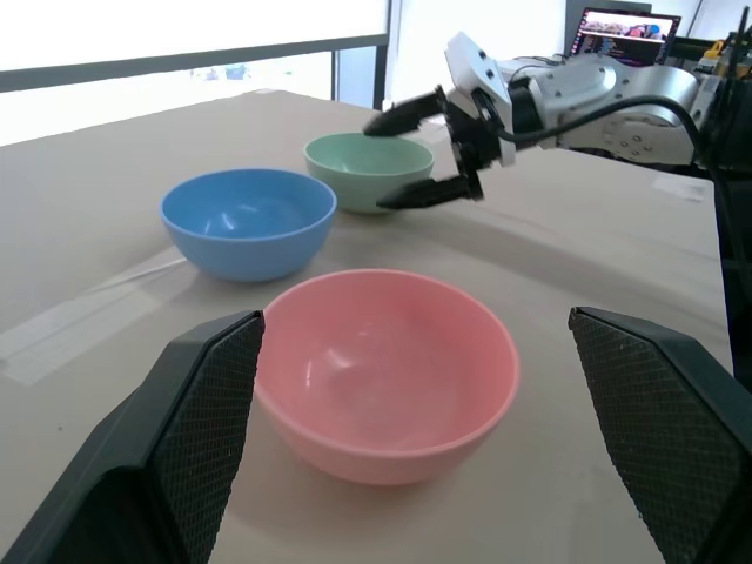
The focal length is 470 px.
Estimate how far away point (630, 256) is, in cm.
43.5
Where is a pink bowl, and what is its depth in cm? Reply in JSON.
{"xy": [388, 376], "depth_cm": 27.8}
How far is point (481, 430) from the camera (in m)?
0.20
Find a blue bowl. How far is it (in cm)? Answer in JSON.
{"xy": [252, 223], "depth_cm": 42.0}
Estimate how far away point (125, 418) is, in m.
0.06
